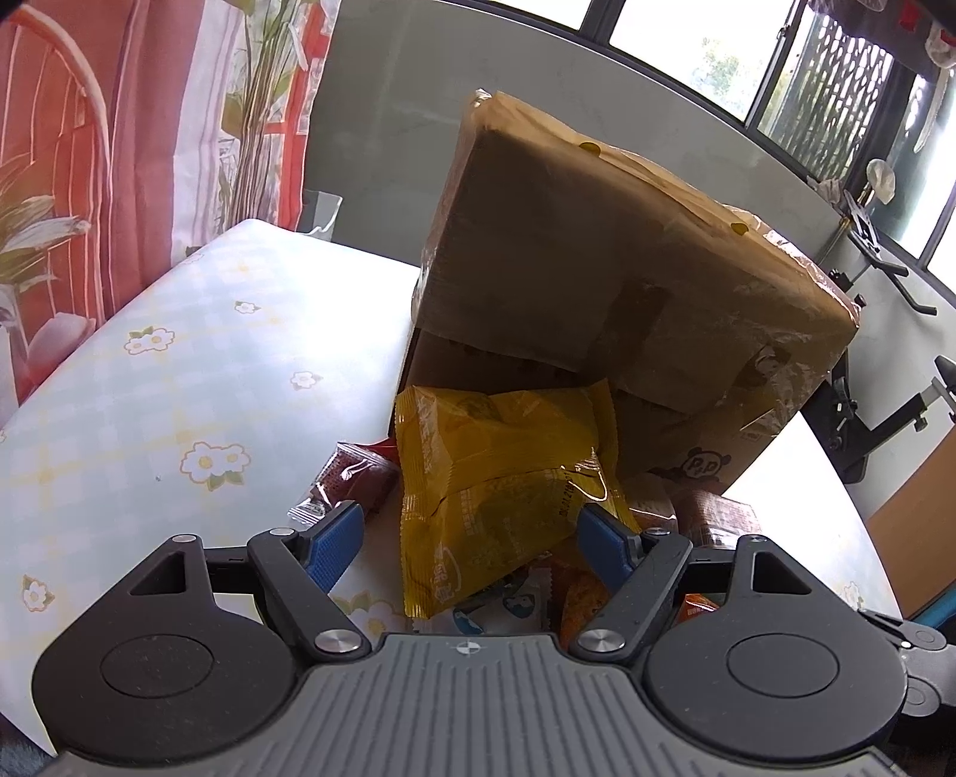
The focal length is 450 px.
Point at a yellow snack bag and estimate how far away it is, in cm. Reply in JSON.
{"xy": [496, 479], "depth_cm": 18.0}
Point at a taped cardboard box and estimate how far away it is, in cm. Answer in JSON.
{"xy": [627, 263], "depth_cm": 20.9}
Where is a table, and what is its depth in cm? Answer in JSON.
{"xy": [178, 371], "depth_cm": 28.5}
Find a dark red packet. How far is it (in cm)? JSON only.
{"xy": [352, 479], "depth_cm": 26.4}
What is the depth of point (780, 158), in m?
1.298
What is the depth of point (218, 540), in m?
0.210
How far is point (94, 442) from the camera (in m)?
0.215
